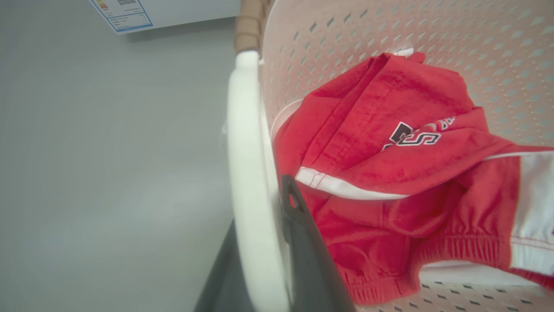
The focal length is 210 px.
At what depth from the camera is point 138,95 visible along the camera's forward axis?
0.27 meters

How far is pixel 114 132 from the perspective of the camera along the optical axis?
268 mm

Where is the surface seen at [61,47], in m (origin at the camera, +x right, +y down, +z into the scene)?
(-0.391, -0.219, 0.355)

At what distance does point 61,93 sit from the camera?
1.146 feet

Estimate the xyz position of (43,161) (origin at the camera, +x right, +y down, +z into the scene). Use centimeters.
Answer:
(-38.9, -1.0, 33.0)

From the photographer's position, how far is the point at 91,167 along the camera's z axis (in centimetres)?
26.6

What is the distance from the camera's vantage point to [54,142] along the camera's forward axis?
0.33m

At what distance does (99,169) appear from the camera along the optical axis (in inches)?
10.30

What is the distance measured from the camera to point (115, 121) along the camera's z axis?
0.890 ft

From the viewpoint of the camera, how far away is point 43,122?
341mm

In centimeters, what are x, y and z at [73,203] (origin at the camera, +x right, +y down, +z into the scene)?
(-26.4, 4.6, 26.3)

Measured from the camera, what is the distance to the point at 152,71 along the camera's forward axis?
26.9 centimetres

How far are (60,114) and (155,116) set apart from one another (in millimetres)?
241
